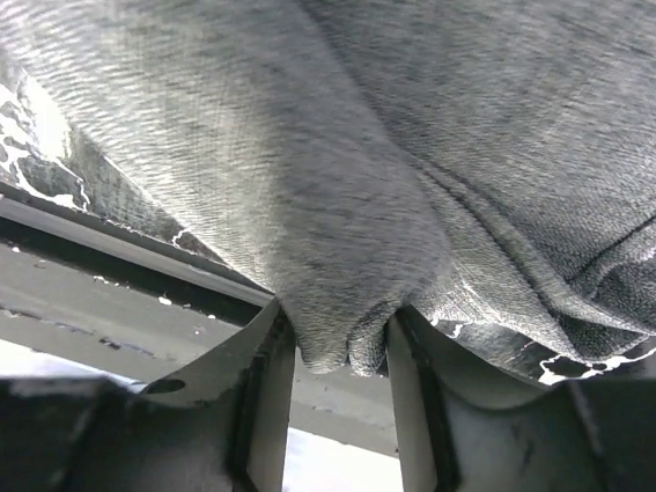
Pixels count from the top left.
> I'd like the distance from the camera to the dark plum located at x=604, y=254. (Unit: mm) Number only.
dark plum not visible
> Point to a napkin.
x=435, y=95
